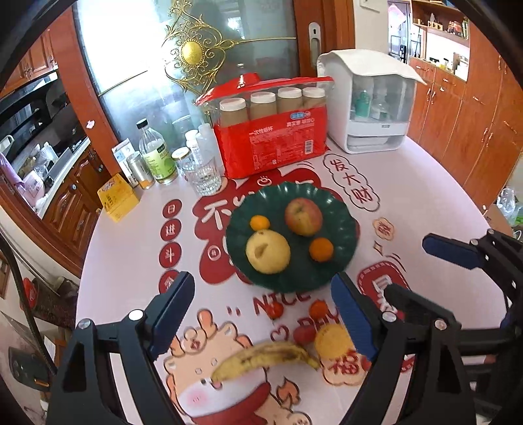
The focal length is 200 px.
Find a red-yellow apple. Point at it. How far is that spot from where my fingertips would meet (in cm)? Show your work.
Where the fingertips would meet: pixel (259, 274), depth ≈ 13.1 cm
Red-yellow apple: pixel (303, 216), depth ≈ 32.4 cm
Forward = object depth - fingertip depth = 32.4 - 13.1 = 19.3 cm
Right of the fingertips ≈ 7.1 cm
Down from the fingertips ≈ -4.4 cm
Distance = √(forward² + right² + down²) = √(19.3² + 7.1² + (-4.4)²) = 21.0 cm
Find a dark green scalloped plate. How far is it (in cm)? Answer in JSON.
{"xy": [294, 276], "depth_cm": 31.5}
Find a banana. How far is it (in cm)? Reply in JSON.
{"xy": [265, 358], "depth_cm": 22.2}
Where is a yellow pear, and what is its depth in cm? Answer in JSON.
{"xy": [268, 251], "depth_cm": 29.6}
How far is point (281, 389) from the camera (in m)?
0.214
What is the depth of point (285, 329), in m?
0.273
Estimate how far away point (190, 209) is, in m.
0.452
